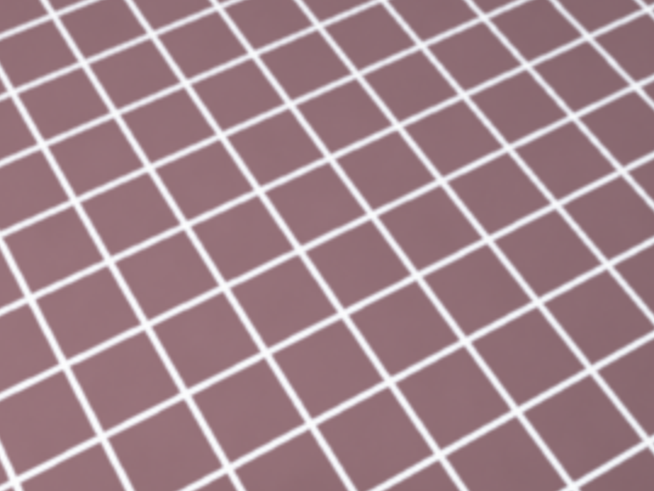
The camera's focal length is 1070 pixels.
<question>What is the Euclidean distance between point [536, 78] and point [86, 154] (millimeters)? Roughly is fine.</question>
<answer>The distance is about 201 millimeters.</answer>
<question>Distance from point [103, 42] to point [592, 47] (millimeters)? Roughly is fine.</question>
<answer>approx 223 millimeters</answer>
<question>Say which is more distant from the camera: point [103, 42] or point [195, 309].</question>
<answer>Point [103, 42] is more distant.</answer>
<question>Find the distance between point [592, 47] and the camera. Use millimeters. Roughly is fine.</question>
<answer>494 millimeters from the camera.</answer>
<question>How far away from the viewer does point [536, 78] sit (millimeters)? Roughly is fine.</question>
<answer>484 millimeters or so.</answer>
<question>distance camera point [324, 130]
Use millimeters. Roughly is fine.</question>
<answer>Estimated at 468 millimeters.</answer>
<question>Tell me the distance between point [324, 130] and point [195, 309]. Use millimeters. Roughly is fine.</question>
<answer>That's roughly 103 millimeters.</answer>
